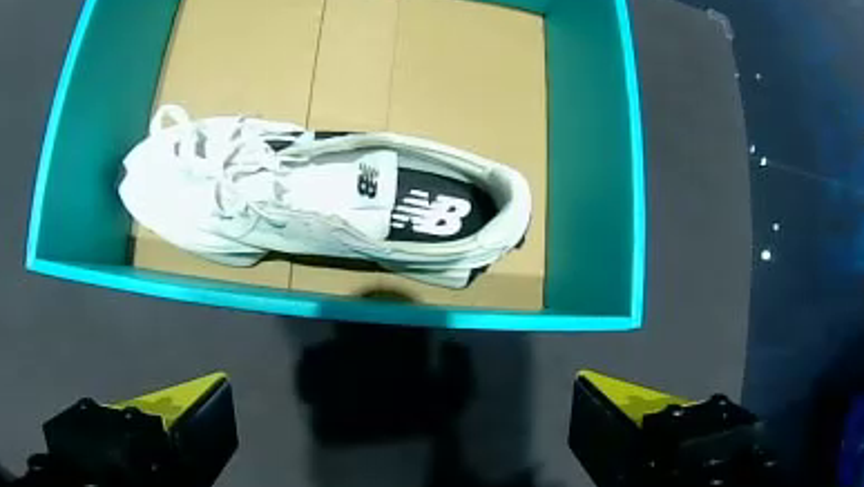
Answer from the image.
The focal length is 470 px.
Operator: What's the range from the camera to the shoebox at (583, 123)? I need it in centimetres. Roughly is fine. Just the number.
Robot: 34
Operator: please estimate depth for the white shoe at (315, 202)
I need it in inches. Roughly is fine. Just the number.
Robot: 11
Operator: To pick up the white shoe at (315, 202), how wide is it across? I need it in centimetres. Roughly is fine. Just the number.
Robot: 8
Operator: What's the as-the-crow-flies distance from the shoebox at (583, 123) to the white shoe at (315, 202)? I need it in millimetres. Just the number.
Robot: 209
